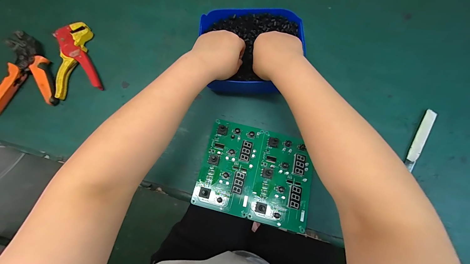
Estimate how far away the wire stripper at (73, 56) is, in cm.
42.7
